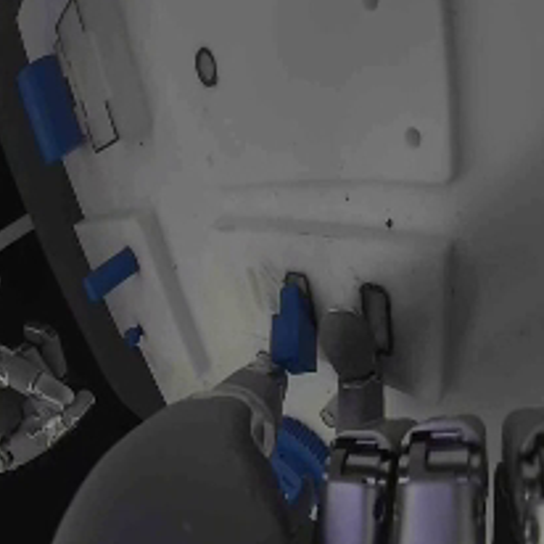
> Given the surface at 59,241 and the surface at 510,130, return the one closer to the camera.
The surface at 510,130
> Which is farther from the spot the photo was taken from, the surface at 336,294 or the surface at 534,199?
The surface at 336,294
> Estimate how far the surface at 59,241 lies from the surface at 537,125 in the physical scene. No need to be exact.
538 millimetres
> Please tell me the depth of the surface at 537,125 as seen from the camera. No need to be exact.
71 millimetres
